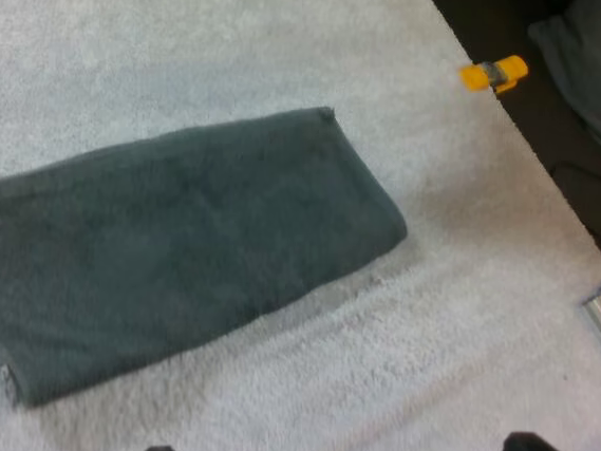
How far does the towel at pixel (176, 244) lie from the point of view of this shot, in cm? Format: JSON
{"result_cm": 35.8}

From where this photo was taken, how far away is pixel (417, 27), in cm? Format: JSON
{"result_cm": 60.2}

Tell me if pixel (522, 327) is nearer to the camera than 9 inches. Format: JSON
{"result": false}

